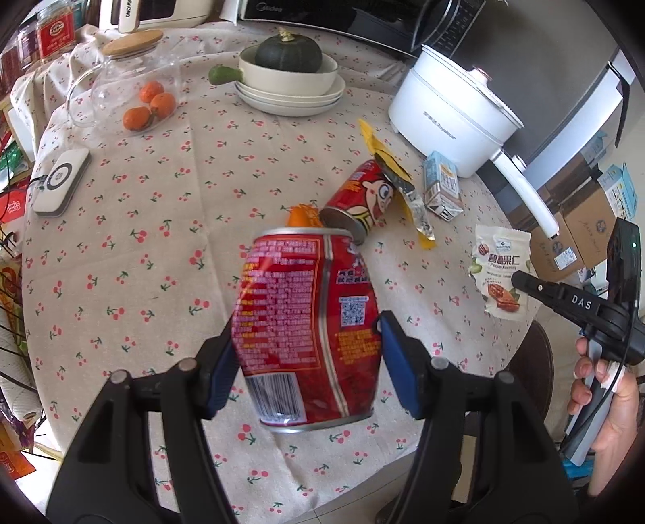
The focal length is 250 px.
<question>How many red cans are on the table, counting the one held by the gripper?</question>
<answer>There are two red cans.</answer>
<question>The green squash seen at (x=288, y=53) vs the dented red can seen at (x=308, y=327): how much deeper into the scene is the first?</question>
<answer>165 mm</answer>
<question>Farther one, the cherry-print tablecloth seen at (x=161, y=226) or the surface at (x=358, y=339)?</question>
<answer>The cherry-print tablecloth seen at (x=161, y=226)</answer>
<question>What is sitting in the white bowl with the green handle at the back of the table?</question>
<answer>Squash</answer>
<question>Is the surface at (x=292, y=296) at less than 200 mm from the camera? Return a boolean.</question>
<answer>True</answer>
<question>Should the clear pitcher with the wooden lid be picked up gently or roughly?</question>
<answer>Gently</answer>
